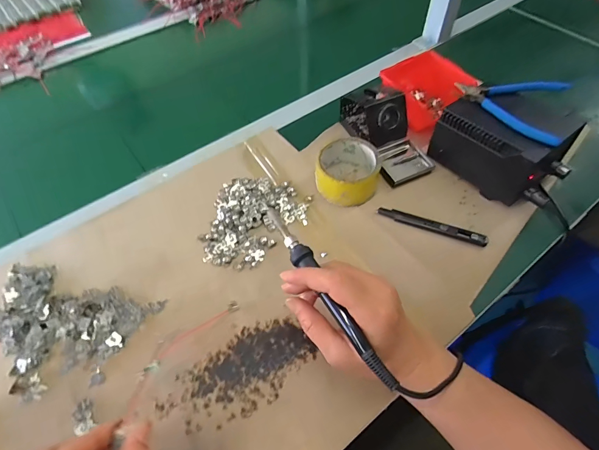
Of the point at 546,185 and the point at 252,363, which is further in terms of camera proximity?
the point at 546,185

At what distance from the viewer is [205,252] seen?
43.7 centimetres

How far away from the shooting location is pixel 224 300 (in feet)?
1.335

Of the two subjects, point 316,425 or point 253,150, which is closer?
point 316,425

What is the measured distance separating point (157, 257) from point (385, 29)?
164.0 centimetres

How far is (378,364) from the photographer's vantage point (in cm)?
27.2

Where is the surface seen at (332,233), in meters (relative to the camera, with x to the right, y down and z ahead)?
(0.043, 0.011, 0.450)

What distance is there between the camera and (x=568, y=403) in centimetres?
54.6

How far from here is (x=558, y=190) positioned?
18.96 inches

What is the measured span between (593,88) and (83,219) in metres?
0.918

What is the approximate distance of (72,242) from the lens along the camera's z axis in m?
0.455

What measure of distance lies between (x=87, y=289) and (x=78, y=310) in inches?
1.11

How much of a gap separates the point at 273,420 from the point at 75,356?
222 mm

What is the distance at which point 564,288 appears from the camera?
43.21 inches

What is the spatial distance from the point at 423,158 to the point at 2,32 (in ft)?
3.045

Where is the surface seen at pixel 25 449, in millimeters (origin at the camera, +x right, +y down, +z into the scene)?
(-259, 212, 333)

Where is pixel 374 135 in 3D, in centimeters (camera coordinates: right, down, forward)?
(10.7, -12.8, 49.1)

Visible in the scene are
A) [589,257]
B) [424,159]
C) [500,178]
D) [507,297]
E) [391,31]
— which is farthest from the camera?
[391,31]

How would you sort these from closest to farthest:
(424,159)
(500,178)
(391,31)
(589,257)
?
(500,178)
(424,159)
(589,257)
(391,31)

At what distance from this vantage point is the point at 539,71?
74.5cm

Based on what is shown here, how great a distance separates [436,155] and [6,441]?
1.956 feet

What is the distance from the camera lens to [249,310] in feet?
1.302

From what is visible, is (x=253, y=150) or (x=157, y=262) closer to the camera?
(x=157, y=262)
